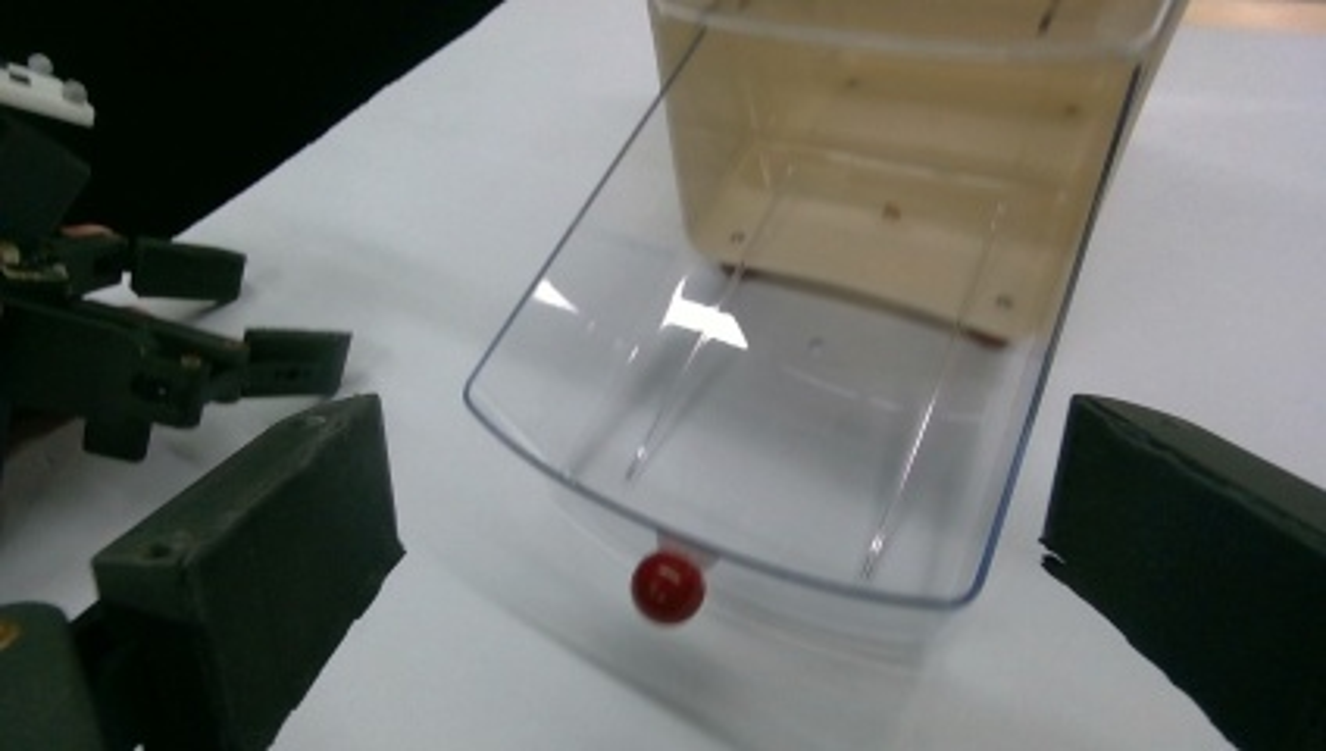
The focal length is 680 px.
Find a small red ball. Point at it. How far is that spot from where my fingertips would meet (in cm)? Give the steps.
Where the fingertips would meet: at (715, 414), depth: about 11.2 cm
Small red ball: at (670, 580), depth: about 15.8 cm
Ahead = object depth - fingertip depth = 15.8 - 11.2 = 4.6 cm
Right of the fingertips: about -0.7 cm
Down from the fingertips: about 4.1 cm
Straight-line distance = sqrt(ahead^2 + right^2 + down^2) = sqrt(4.6^2 + (-0.7)^2 + 4.1^2) = 6.2 cm
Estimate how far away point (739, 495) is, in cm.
20.7
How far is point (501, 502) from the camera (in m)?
0.22
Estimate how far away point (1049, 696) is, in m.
0.16
